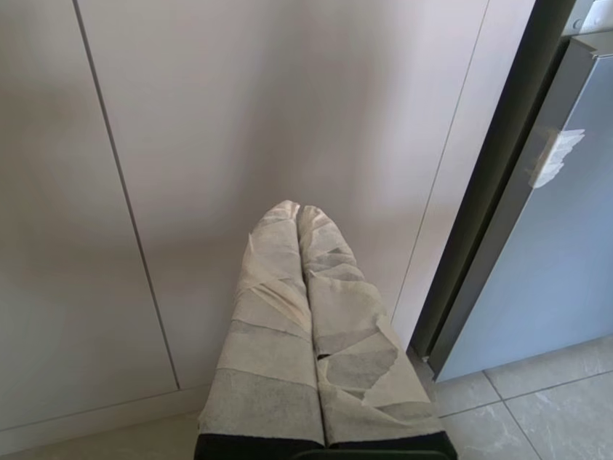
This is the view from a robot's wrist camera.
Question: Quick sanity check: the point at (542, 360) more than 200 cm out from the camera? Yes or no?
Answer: No.

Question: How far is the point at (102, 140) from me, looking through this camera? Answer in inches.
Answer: 20.6 in.

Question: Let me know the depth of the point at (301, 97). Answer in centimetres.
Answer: 58.5 cm.

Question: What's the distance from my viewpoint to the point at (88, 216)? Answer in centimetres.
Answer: 58.4 cm.

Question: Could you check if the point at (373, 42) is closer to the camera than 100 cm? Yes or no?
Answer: Yes.

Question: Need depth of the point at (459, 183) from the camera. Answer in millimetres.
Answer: 801 mm.

